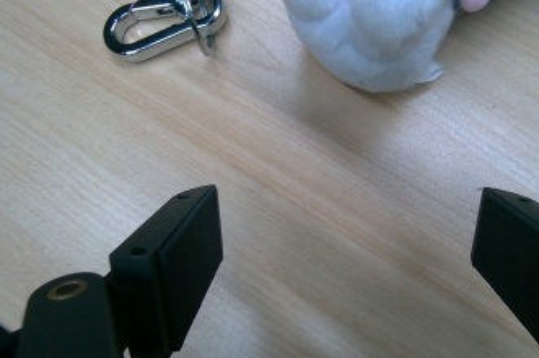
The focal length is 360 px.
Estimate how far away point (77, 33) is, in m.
0.142
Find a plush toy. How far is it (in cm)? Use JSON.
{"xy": [373, 39], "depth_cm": 9.4}
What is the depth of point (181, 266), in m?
0.074
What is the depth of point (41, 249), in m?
0.129
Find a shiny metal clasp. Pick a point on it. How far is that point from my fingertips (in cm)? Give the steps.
Where the fingertips would meet: at (346, 215), depth ~ 11.2 cm
Shiny metal clasp: at (155, 44), depth ~ 13.3 cm
Ahead = object depth - fingertip depth = 13.3 - 11.2 = 2.1 cm
Right of the fingertips ~ -7.1 cm
Down from the fingertips ~ -6.3 cm
Distance = sqrt(ahead**2 + right**2 + down**2) = sqrt(2.1**2 + (-7.1)**2 + (-6.3)**2) = 9.7 cm
